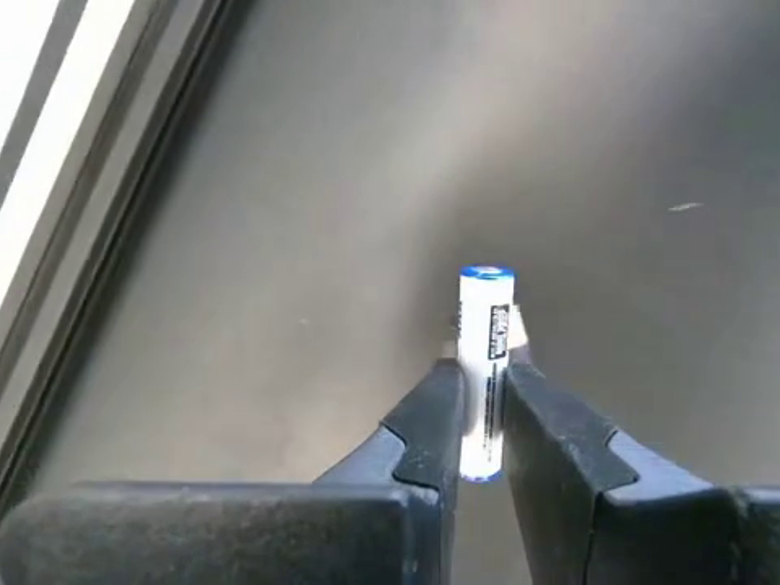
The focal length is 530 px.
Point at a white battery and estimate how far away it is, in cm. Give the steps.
Location: (488, 281)
Opposite edges: (477, 481), (488, 267)
Span in pixels = √((488 − 477)² + (481 − 267)²) = 214 px
True span ≈ 4.4 cm
Depth = focal length × true span ÷ span in pixels = 530 × 4.4 ÷ 214 = 10.9 cm
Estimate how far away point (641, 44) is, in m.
0.170
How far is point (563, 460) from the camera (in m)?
0.066
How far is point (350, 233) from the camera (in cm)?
18.1
